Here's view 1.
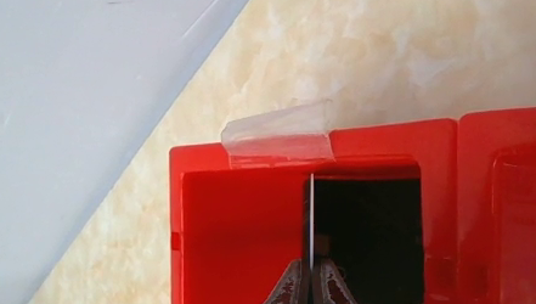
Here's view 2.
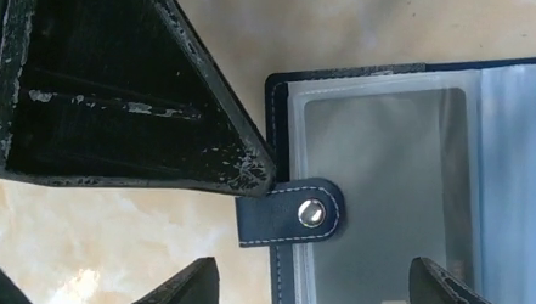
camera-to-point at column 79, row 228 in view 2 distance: 23.4 centimeters
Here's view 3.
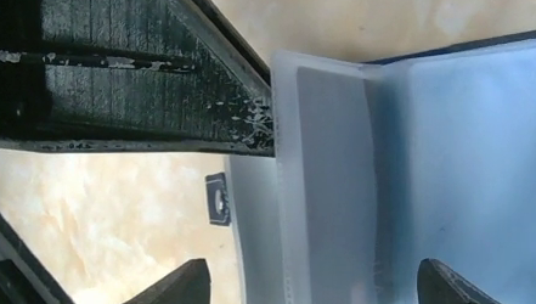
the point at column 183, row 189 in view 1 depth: 19.2 centimeters
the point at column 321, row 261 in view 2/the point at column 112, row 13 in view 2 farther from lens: the point at column 321, row 261 in view 2
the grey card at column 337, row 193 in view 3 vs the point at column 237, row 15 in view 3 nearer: the grey card at column 337, row 193 in view 3
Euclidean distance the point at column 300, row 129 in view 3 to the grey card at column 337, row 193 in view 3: 2.7 centimeters
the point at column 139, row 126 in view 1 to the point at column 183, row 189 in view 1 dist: 20.1 centimeters
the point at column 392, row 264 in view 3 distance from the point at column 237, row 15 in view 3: 13.2 centimeters
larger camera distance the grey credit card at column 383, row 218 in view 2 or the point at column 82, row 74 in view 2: the grey credit card at column 383, row 218 in view 2
